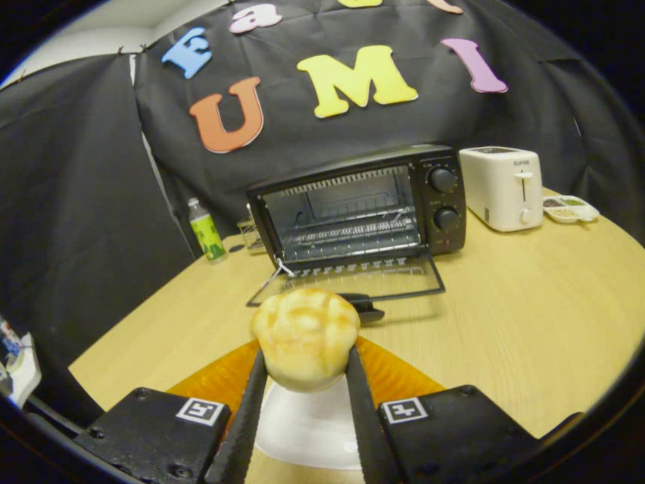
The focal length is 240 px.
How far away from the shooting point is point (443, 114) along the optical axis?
599mm

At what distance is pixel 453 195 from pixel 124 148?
1.058 meters

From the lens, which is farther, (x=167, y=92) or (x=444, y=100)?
(x=167, y=92)

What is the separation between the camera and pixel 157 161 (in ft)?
2.615

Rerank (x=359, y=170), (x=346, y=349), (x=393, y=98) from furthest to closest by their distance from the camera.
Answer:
(x=393, y=98), (x=359, y=170), (x=346, y=349)

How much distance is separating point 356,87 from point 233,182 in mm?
577

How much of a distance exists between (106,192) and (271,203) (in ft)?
2.286

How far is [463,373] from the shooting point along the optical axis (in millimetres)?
170

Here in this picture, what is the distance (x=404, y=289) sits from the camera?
33.7cm

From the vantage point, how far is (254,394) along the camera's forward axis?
81 millimetres

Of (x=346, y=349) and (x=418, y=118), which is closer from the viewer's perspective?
(x=346, y=349)

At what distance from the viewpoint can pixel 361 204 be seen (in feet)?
1.942

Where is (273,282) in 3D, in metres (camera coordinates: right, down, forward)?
(-0.090, 0.086, 0.441)

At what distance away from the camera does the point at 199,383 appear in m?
0.080

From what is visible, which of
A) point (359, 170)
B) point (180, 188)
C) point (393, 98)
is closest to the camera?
point (359, 170)

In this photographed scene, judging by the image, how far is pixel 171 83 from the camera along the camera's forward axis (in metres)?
0.663

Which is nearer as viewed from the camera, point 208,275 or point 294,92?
point 208,275

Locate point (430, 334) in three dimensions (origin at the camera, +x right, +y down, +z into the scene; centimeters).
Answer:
(12.4, 11.9, 23.8)

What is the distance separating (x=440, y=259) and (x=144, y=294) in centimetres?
93.4

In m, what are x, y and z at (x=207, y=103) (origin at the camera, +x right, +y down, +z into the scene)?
(-0.434, -0.618, 0.710)

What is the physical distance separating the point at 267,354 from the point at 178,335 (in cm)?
31.3

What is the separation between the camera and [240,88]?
0.680m

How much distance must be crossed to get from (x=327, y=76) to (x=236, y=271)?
752mm
